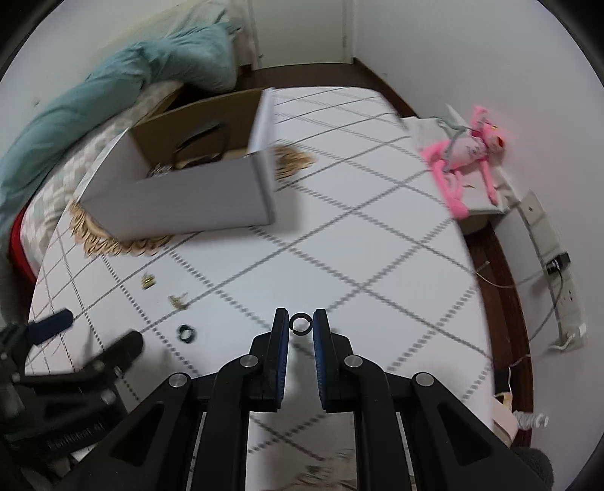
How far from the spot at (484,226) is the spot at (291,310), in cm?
75.3 centimeters
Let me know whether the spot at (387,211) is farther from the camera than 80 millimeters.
yes
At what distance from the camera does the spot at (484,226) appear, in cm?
57.8 centimeters
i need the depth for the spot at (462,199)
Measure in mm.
496 millimeters
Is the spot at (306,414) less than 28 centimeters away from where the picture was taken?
yes
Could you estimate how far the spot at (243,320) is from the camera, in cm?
15.2 centimeters
